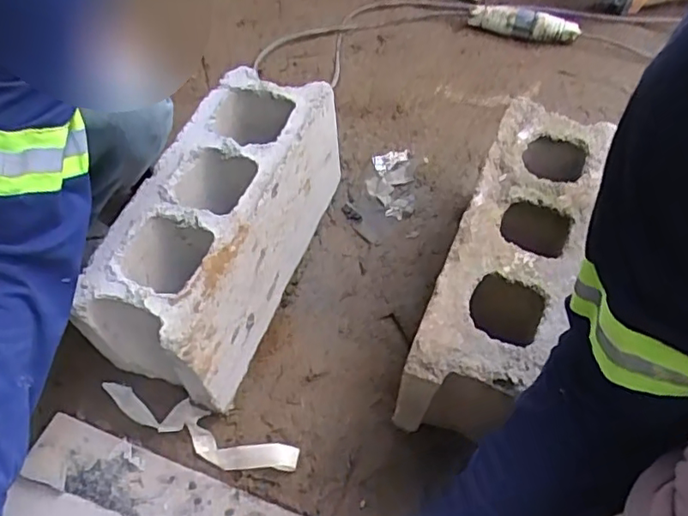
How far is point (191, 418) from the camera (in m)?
0.665
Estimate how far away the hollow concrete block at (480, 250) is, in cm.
67.9
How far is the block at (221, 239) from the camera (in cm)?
72.6
